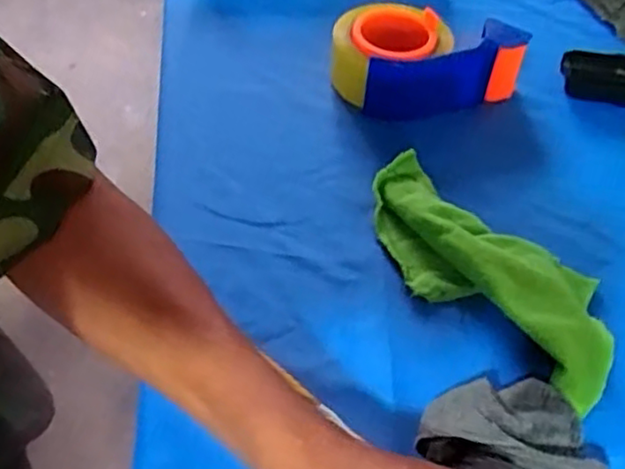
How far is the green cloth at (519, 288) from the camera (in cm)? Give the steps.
Edge pixels: (373, 192), (612, 366)
Real size ≈ 20.5 cm
Size in the image = √((612 - 373)² + (366 - 192)²) = 296 px
Focal length ≈ 660 px
Distance from the camera = focal length × real size / size in the image = 660 × 20.5 / 296 = 45.7 cm
